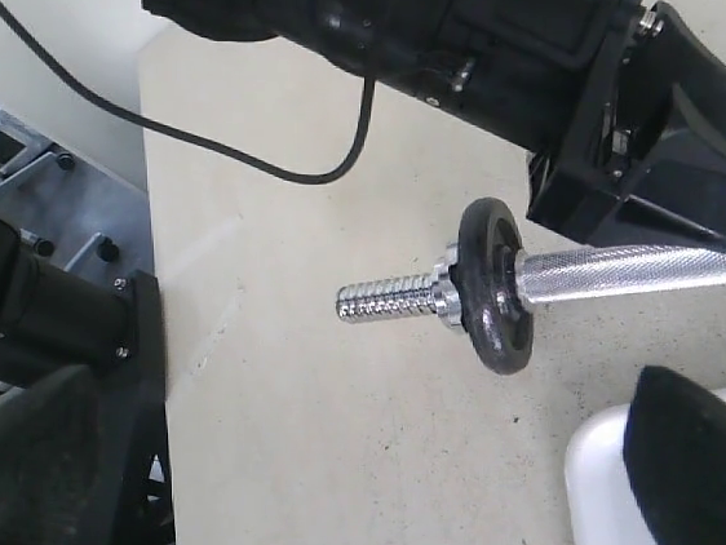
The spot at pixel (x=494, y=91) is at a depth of 0.209 metres.
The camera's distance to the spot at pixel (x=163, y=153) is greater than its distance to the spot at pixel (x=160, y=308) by 0.116 metres.
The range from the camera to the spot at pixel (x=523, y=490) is 0.333 metres.
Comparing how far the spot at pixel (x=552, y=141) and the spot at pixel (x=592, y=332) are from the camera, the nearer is the spot at pixel (x=552, y=141).
